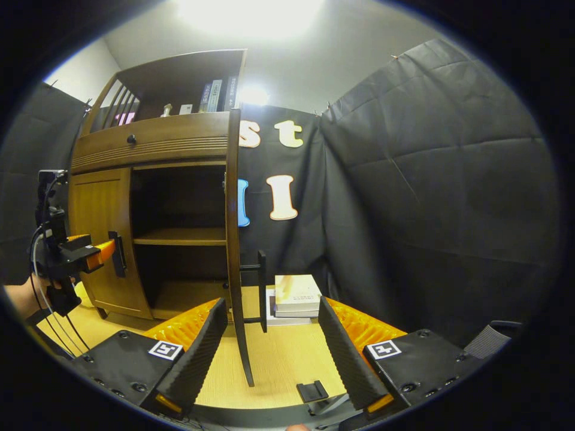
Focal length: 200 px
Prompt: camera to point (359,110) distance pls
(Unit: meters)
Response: 0.856

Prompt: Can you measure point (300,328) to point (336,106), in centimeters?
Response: 141.9

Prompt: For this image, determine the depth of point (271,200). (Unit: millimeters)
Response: 1230

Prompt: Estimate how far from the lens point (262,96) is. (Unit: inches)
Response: 52.2

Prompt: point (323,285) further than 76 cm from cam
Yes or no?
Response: yes

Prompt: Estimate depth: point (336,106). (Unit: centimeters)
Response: 108.5

